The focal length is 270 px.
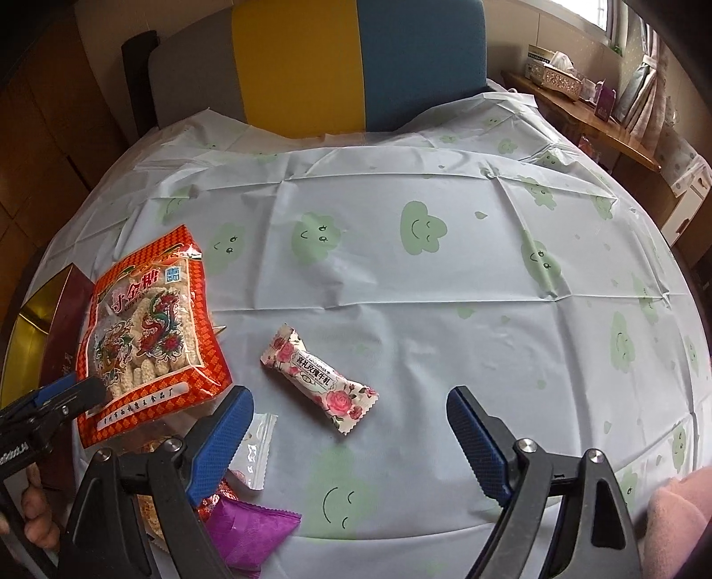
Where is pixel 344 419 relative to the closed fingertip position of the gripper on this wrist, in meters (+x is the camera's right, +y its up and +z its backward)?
(-0.005, -0.030, -0.029)

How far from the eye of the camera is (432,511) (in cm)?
12.8

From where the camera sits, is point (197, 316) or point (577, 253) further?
point (577, 253)

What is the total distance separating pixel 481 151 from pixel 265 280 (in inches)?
20.39

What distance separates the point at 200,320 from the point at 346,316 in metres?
0.106

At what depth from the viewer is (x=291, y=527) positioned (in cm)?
12.2

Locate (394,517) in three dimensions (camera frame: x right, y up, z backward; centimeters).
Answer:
(2.6, -12.6, -13.0)

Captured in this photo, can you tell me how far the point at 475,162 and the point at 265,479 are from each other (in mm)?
390

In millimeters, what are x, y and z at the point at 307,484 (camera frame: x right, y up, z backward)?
(-27, -108, -144)

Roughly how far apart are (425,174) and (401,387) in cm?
23.4

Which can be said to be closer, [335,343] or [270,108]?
[335,343]

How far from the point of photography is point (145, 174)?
375 millimetres

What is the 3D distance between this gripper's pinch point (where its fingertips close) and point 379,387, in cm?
4.9

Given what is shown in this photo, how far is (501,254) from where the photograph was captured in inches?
8.52

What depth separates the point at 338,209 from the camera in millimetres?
254

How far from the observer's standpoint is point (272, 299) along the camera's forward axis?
0.690ft

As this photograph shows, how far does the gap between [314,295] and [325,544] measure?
0.586 feet

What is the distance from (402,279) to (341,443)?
5.10 inches

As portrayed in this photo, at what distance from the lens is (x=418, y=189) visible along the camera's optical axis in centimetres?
26.2

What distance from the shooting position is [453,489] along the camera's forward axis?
134 millimetres

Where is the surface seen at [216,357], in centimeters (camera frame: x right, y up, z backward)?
(-8.4, -2.9, -15.6)

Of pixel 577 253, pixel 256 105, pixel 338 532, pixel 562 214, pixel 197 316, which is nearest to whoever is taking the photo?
pixel 338 532

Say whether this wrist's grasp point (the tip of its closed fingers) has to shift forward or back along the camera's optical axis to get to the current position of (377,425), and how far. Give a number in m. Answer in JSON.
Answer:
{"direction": "forward", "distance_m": 0.031}

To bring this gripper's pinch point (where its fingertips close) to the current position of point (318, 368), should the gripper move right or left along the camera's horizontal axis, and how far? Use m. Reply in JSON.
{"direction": "left", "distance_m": 0.021}

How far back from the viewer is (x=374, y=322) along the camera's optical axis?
0.641 ft

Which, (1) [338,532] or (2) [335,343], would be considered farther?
(2) [335,343]

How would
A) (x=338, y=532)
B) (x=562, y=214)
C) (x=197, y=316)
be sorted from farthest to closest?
1. (x=562, y=214)
2. (x=197, y=316)
3. (x=338, y=532)
